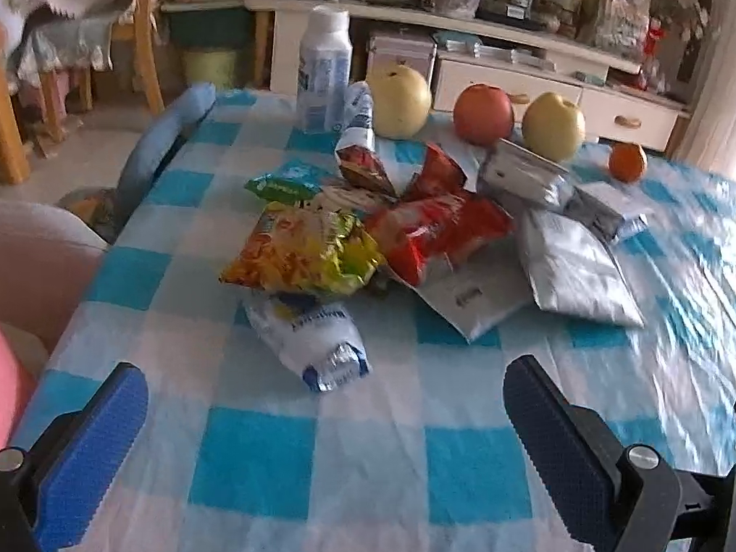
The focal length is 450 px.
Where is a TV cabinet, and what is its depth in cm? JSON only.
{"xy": [477, 50], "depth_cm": 134.9}
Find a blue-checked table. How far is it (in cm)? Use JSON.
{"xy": [368, 492], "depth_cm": 18.2}
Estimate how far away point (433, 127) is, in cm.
50.6
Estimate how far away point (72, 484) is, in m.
0.065
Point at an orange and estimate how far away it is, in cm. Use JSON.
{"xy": [626, 162], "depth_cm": 44.6}
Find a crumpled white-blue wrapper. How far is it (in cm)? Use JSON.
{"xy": [310, 340], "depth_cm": 22.5}
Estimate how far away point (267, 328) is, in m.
0.237
